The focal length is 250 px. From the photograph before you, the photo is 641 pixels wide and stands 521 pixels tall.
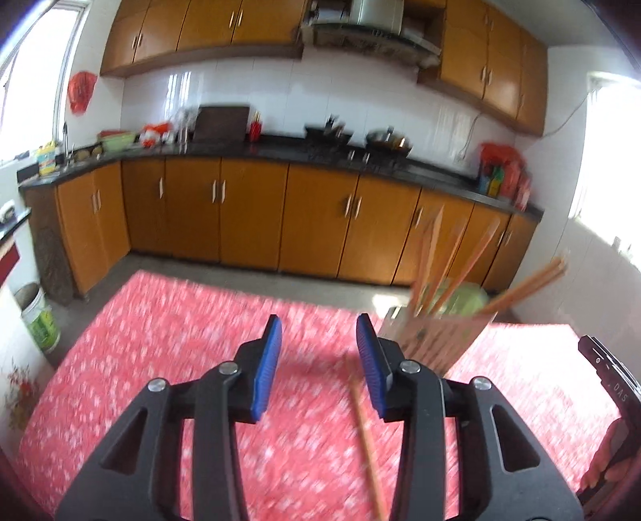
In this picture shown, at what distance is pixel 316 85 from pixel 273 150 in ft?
2.254

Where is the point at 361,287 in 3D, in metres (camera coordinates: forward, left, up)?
(1.658, -0.283, -0.174)

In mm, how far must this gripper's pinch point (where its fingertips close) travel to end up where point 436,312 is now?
168

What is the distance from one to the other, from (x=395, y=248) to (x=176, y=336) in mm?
1394

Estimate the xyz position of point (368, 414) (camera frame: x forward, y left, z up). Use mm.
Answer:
(270, -63, -197)

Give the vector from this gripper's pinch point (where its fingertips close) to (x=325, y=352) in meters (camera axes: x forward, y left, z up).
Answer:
(0.224, -0.010, -0.102)

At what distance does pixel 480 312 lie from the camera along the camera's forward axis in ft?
0.822

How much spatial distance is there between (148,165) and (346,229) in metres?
1.312

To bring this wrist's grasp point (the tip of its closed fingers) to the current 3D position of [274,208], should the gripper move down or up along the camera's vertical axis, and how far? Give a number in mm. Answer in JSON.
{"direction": "up", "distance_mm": 336}

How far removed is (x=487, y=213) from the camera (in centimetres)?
136.7

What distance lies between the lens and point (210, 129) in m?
1.522

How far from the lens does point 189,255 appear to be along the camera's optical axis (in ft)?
4.930

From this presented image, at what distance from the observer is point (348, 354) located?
356 mm

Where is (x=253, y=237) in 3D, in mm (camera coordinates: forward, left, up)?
(1443, 396, 148)

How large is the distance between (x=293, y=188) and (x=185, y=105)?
50.28 inches

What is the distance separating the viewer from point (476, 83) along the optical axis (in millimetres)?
1098

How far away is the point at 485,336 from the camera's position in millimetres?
426

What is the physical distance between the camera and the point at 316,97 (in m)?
1.514

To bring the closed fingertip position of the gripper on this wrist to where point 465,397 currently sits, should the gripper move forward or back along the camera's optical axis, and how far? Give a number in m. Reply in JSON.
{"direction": "back", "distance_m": 0.064}

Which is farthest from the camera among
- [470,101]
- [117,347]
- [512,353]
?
[470,101]

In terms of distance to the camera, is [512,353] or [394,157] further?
[394,157]

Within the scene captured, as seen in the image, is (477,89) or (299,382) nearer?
(299,382)

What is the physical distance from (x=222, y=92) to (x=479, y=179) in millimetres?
2201

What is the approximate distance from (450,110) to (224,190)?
5.967 ft

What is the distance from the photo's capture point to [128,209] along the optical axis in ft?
4.294

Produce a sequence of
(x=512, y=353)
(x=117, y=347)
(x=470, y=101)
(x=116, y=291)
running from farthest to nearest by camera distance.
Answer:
(x=470, y=101)
(x=116, y=291)
(x=512, y=353)
(x=117, y=347)

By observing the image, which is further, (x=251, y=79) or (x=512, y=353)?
(x=251, y=79)
